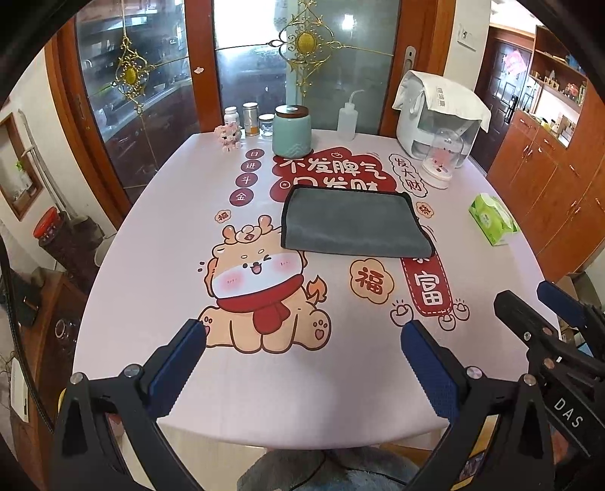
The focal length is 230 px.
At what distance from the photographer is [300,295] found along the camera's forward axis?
366mm

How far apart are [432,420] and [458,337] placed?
0.15m

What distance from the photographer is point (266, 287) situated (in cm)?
37.4

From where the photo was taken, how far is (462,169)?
663mm

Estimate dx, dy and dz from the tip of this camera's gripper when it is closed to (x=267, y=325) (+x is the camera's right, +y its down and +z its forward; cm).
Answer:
(-4.9, 6.9, 20.5)

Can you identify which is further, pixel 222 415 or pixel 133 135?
pixel 133 135

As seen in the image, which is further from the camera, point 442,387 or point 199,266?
point 199,266

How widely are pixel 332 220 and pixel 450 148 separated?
41.3 centimetres

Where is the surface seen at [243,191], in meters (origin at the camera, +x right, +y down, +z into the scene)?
(-0.133, -0.150, 0.517)

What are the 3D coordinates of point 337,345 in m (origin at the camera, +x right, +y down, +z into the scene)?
(0.053, 0.130, 0.320)

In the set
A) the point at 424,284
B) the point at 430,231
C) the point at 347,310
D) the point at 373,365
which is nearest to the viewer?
the point at 373,365

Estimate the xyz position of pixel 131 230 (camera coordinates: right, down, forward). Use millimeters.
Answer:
(-400, -61, 442)

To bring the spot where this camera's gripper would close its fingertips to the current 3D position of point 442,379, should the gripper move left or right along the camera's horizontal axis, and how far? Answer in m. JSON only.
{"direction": "right", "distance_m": 0.054}

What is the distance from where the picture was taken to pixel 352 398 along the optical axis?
0.893 feet

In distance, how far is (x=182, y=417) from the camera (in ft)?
0.79

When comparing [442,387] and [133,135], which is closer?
[442,387]

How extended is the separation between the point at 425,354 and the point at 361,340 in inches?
10.09

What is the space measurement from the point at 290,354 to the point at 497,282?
1.549ft

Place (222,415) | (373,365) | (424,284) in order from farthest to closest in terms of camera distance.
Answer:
(424,284), (373,365), (222,415)

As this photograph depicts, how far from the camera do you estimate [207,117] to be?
696mm

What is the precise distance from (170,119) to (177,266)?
2.547 ft

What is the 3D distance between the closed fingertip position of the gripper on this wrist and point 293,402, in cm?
21.4

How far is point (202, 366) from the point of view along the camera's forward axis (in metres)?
0.29

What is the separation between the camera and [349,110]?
619 millimetres

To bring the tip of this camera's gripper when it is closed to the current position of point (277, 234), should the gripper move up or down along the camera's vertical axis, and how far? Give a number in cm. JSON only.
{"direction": "up", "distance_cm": 7.6}

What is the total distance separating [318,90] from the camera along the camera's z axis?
2.178 feet

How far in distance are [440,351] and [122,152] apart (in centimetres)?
133.4
